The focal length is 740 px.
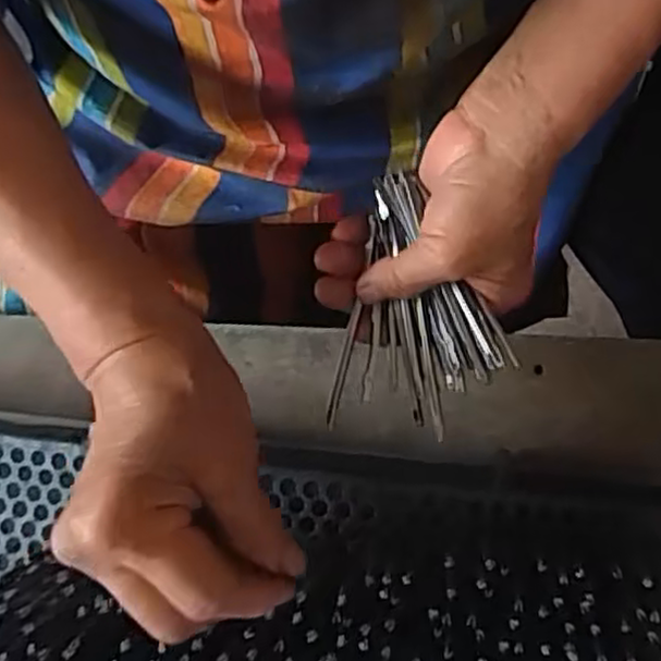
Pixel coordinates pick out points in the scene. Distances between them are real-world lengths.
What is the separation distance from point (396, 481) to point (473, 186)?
0.527ft

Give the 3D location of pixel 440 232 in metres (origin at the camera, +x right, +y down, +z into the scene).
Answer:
(0.051, -0.045, 0.323)

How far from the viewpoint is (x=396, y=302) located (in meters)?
0.367

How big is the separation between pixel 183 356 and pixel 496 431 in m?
0.211

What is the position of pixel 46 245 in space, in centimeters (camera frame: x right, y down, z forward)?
(-11.0, -3.8, 32.3)

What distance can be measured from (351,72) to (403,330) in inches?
5.02

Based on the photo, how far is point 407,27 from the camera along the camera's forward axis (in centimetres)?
30.5

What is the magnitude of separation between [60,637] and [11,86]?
240 millimetres

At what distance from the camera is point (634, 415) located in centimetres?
43.3

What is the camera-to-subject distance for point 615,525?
0.365 meters

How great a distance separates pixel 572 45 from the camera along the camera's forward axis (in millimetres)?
296

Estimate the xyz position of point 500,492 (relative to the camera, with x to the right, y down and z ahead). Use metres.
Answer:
(0.088, 0.079, 0.377)

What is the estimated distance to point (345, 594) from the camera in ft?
1.156

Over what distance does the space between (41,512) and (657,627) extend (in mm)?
307

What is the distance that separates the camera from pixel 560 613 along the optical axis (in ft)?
1.089

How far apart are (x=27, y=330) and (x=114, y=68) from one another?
190 mm

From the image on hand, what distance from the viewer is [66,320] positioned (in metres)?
0.332

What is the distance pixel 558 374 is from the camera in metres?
0.446
